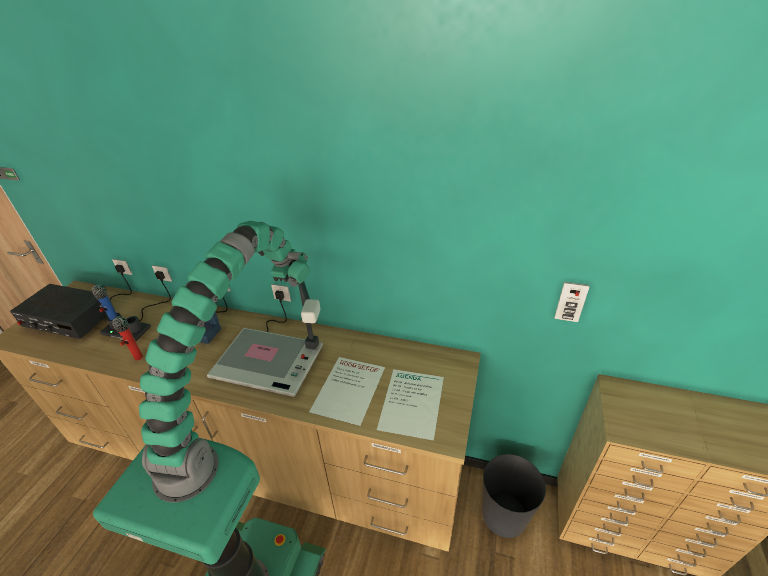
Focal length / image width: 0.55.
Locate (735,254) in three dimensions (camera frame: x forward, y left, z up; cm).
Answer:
(133.7, -107.9, 10.3)

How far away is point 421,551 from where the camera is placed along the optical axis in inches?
81.67

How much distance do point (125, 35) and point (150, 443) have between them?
131.8 centimetres

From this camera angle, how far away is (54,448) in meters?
2.579

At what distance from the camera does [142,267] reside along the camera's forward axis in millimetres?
2176

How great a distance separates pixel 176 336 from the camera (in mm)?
1088

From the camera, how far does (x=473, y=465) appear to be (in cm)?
239.1

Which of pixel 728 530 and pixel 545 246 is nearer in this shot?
pixel 545 246

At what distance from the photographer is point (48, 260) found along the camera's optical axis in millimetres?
2364

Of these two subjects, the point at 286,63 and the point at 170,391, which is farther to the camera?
the point at 286,63

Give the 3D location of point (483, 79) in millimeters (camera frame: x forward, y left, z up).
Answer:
(1239, -283, 593)

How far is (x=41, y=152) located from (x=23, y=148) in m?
0.095

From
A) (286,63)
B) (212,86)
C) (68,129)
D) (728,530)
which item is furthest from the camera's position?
(68,129)

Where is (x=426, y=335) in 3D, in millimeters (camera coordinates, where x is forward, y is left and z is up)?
(1912, -187, -208)

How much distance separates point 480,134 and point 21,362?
89.02 inches

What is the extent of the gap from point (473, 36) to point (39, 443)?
124.22 inches

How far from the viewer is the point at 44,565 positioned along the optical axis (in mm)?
2080

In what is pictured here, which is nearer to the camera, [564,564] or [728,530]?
[728,530]

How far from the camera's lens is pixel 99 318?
2.098m

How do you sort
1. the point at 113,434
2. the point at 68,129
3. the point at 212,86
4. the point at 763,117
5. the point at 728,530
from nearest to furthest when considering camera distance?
the point at 763,117 → the point at 212,86 → the point at 728,530 → the point at 68,129 → the point at 113,434

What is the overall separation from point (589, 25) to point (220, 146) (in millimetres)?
1248

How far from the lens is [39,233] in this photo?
2242mm

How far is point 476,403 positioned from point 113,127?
1.951 meters
